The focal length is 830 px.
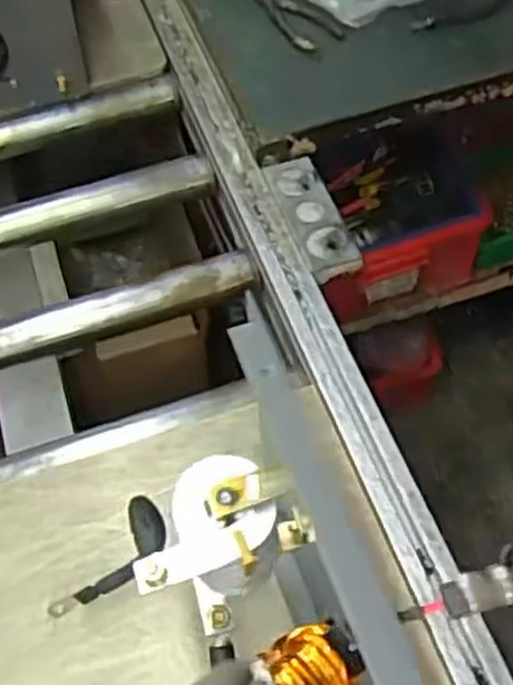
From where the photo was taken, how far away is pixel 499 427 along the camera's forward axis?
4.747 ft

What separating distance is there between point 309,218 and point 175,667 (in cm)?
45.2

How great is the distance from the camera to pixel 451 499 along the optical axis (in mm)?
1402

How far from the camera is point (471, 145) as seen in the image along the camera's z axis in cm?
130.6

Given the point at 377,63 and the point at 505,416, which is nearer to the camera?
the point at 377,63

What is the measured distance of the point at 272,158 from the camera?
900 mm

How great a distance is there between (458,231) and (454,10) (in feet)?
0.95

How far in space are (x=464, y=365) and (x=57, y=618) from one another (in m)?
1.11

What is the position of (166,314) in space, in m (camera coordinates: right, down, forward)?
(-0.092, -0.029, 0.846)

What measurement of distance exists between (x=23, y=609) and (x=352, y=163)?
2.691 feet

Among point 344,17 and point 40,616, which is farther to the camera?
point 344,17

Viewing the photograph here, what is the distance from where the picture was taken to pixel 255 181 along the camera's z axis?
2.906 feet

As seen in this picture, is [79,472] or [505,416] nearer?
[79,472]

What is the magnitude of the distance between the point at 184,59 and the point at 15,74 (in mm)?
201

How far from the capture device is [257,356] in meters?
0.45

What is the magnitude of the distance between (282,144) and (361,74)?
172 mm

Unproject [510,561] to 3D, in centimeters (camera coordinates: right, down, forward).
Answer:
(13.6, 11.8, 46.1)

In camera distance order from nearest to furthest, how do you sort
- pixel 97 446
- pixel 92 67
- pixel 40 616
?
pixel 40 616 < pixel 97 446 < pixel 92 67

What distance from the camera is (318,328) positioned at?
78.5cm

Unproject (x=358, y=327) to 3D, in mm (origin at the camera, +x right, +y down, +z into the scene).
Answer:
(152, -23, 1258)

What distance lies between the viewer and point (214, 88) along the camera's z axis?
0.96 meters

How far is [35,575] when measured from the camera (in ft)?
2.17

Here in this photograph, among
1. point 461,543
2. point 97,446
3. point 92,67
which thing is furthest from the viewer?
point 461,543
